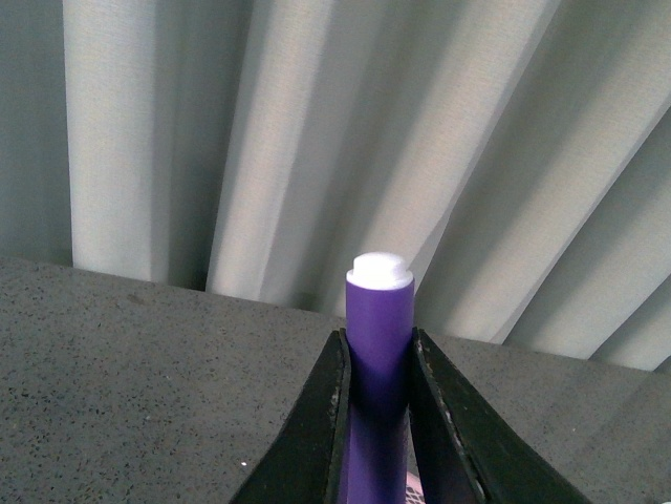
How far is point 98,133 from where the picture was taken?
11.89 inches

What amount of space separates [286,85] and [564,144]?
244 millimetres

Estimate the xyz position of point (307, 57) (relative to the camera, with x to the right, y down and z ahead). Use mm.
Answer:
(-19, -138, 287)

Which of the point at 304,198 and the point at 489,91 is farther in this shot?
the point at 304,198

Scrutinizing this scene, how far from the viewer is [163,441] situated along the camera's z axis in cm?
25.8

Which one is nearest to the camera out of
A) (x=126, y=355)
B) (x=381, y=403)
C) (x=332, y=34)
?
(x=381, y=403)

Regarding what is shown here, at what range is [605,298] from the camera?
0.454 metres

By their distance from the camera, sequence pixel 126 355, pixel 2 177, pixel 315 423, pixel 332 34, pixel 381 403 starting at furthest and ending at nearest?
pixel 2 177, pixel 126 355, pixel 332 34, pixel 381 403, pixel 315 423

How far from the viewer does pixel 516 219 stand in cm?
40.1

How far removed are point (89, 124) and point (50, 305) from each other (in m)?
0.142

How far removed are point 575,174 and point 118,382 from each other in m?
0.398

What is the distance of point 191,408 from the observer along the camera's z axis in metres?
0.284

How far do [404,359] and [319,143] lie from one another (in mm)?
276

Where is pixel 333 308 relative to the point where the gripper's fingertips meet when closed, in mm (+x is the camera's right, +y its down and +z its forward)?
(-11, 31, 342)

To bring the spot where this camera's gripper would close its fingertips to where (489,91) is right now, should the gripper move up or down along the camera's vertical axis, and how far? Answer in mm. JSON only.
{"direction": "up", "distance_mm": 141}

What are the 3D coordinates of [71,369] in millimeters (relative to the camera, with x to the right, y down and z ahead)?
(-179, 75, 282)

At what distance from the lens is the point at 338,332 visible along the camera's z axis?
9.6 centimetres

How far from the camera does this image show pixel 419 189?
0.352 meters

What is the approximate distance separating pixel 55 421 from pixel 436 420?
264mm

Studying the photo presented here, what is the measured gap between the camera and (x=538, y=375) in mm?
452

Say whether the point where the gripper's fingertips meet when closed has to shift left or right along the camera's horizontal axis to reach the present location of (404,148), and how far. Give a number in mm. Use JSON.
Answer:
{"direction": "right", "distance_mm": 49}

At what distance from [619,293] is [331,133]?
0.355 metres

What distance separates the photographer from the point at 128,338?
1.051ft

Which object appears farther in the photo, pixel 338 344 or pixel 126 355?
pixel 126 355

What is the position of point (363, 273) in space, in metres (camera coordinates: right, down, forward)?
(0.006, 0.003, 0.085)

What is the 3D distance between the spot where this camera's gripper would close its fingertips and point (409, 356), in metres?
0.013

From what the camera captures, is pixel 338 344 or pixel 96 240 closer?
pixel 338 344
